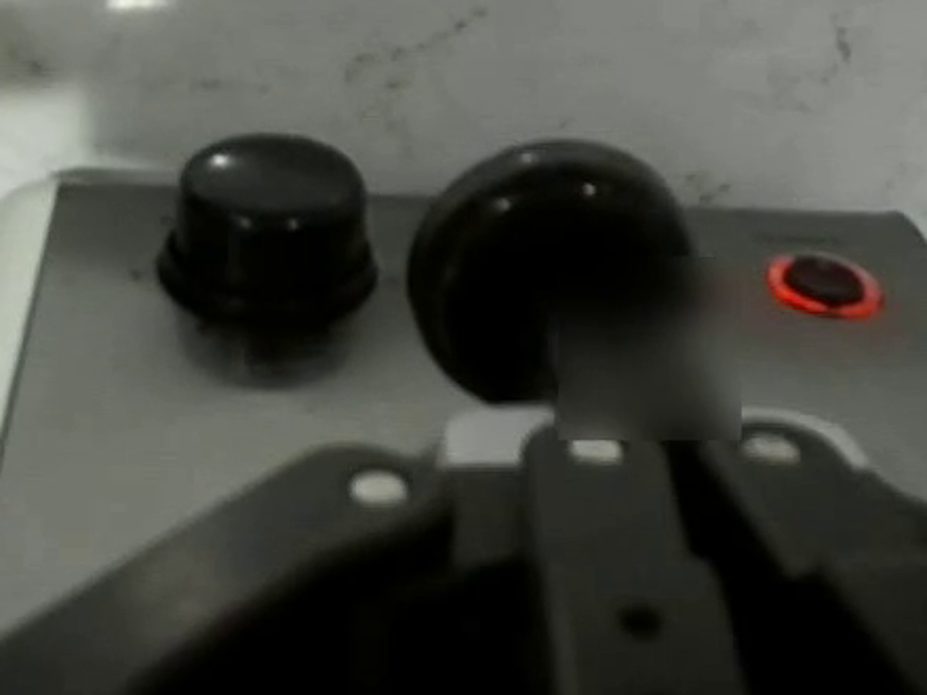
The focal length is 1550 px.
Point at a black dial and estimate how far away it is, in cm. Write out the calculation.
Location: (270, 234)
Endpoints: (175, 212), (372, 258)
Apparent size = √((372 − 175)² + (258 − 212)²) = 202 px
Actual size ≈ 2.7 cm
Distance from the camera = focal length × actual size ÷ apparent size = 1550 × 2.7 ÷ 202 = 20.7 cm
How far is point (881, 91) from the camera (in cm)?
25.5
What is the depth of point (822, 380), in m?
0.199
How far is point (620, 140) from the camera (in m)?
0.259
